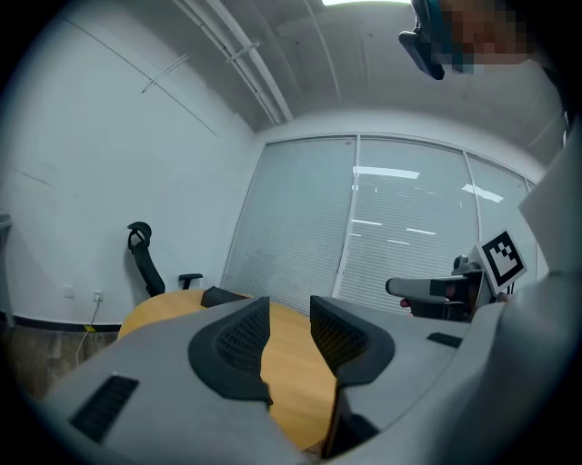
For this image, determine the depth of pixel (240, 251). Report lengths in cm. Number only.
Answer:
150.5
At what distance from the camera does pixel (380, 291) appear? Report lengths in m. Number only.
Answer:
0.920
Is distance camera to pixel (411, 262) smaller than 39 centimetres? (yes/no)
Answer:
No.
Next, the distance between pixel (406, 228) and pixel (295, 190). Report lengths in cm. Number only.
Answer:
111.8
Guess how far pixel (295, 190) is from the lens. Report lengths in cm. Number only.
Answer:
144.2
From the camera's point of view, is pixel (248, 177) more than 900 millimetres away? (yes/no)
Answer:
Yes.
